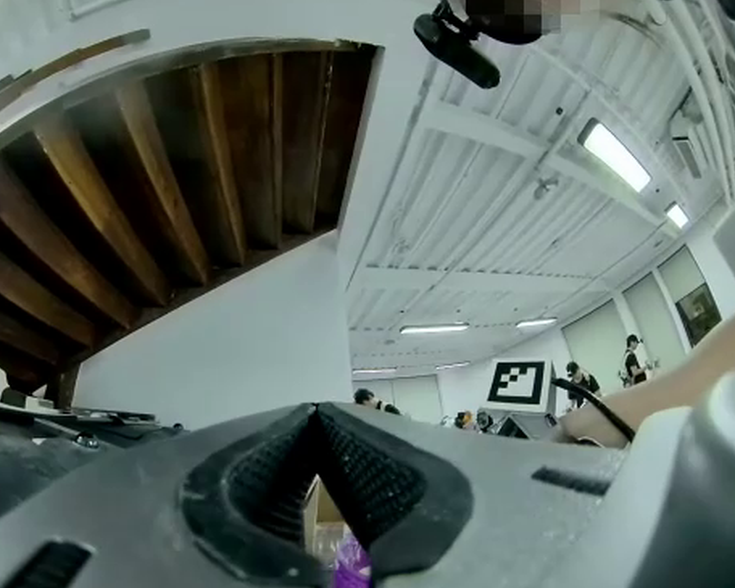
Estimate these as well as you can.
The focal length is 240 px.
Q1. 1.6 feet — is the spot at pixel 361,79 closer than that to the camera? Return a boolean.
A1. False

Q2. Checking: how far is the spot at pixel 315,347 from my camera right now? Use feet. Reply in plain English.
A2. Measured from the camera, the spot at pixel 315,347 is 4.8 feet away.

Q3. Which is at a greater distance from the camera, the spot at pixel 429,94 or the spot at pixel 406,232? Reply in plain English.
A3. Ranking the spot at pixel 429,94 and the spot at pixel 406,232 by depth, the farther comes out as the spot at pixel 406,232.

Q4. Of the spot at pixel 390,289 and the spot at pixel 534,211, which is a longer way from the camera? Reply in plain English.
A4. Given the spot at pixel 390,289 and the spot at pixel 534,211, the farther one from the lens is the spot at pixel 390,289.

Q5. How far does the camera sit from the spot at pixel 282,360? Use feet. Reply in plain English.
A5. The camera depth at the spot at pixel 282,360 is 4.5 feet.

